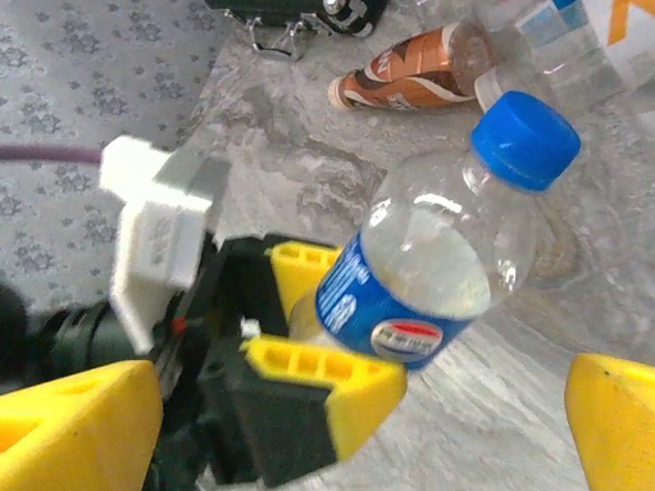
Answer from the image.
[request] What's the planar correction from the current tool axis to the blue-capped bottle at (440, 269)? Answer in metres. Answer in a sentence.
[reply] The sideways and vertical offset from the gripper's axis to the blue-capped bottle at (440, 269) is 0.026 metres right and 0.022 metres down.
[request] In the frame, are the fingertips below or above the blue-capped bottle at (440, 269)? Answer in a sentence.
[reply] The fingertips appear below the blue-capped bottle at (440, 269) in the frame.
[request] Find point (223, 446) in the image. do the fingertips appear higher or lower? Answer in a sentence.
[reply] In the image, the fingertips appear higher than point (223, 446).
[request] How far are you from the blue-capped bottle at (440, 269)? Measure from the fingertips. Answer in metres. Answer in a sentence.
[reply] The gap from the gripper tips to the blue-capped bottle at (440, 269) is around 0.077 metres.
